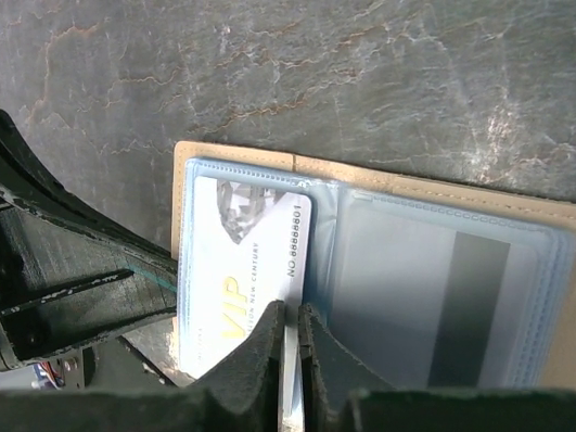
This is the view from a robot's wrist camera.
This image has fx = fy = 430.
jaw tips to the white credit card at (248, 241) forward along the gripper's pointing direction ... 0.022 meters
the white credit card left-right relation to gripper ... Left
